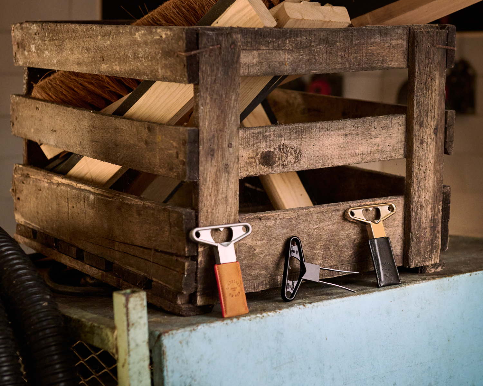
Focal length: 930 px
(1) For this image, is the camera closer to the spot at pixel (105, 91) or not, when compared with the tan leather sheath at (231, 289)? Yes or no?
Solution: No.
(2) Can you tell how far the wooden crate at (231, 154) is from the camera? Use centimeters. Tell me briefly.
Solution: Relative to the camera, the wooden crate at (231, 154) sits at a depth of 117.9 centimeters.
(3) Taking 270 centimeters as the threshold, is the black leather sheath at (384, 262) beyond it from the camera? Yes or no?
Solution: No.
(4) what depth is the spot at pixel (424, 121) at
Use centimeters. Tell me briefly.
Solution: From the viewpoint of this photo, the spot at pixel (424, 121) is 133.2 centimeters away.
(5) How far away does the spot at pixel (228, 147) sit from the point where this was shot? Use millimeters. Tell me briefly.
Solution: The spot at pixel (228, 147) has a depth from the camera of 1176 millimeters.
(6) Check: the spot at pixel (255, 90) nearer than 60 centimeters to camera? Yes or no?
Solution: No.
